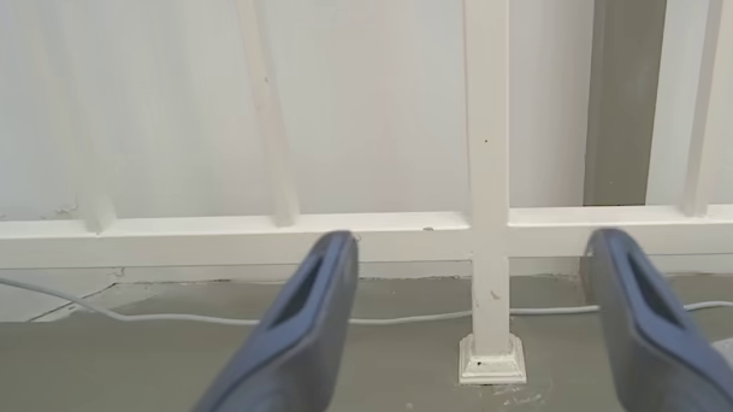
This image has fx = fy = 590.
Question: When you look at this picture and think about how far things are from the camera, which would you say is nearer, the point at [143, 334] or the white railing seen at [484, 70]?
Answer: white railing seen at [484, 70]

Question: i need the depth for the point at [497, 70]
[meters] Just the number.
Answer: 0.508

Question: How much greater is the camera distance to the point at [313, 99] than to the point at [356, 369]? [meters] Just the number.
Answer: 0.131

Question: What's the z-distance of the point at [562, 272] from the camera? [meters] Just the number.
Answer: 0.837

